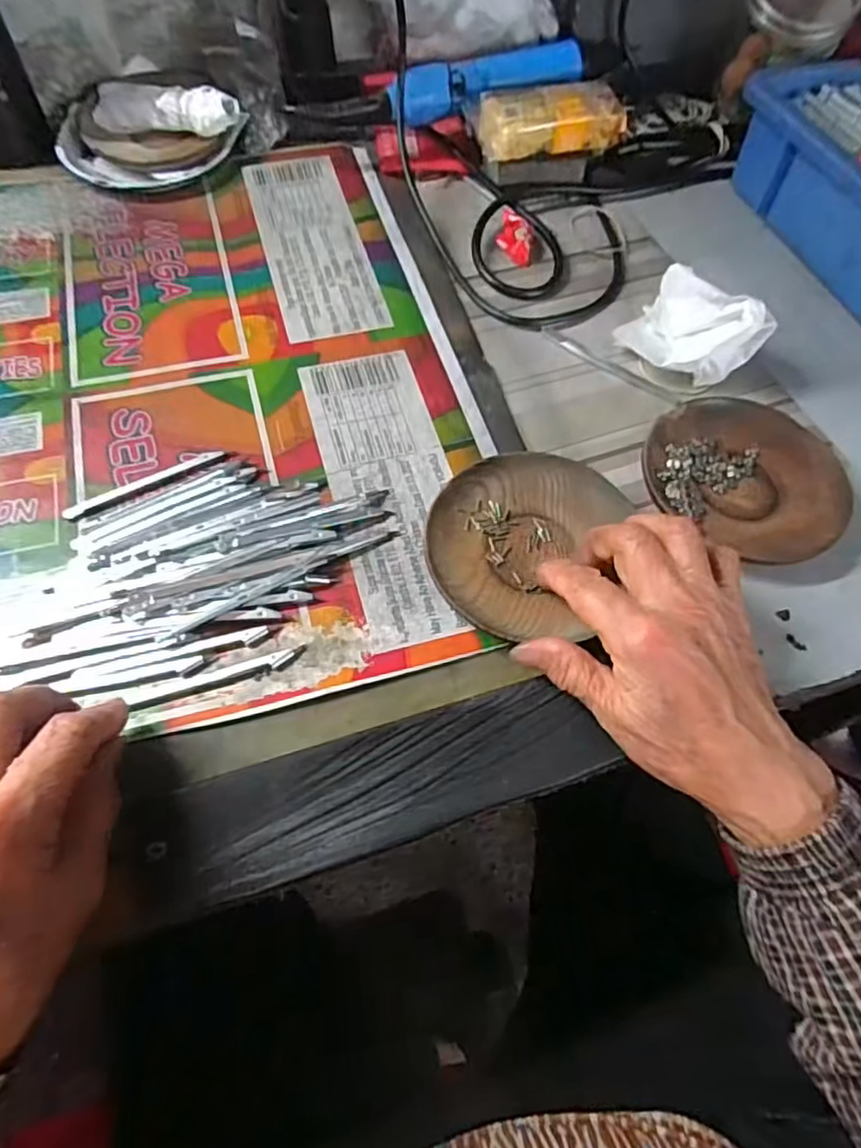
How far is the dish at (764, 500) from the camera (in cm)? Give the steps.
Edge pixels: (644, 480), (850, 482)
True size ~ 12.3 cm
Apparent size = sqrt((850 - 644)**2 + (482 - 480)**2) = 206 px
Focal length ~ 650 px
Distance = focal length * true size / apparent size = 650 * 12.3 / 206 = 38.8 cm
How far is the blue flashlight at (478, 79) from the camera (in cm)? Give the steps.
Edge pixels: (403, 102), (581, 51)
True size ~ 14.5 cm
Apparent size = sqrt((581 - 403)**2 + (102 - 51)**2) = 185 px
Distance = focal length * true size / apparent size = 650 * 14.5 / 185 = 50.9 cm
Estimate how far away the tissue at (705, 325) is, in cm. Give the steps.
Edge pixels: (613, 337), (776, 322)
True size ~ 10.7 cm
Apparent size = sqrt((776 - 613)**2 + (337 - 322)**2) = 164 px
Distance = focal length * true size / apparent size = 650 * 10.7 / 164 = 42.4 cm
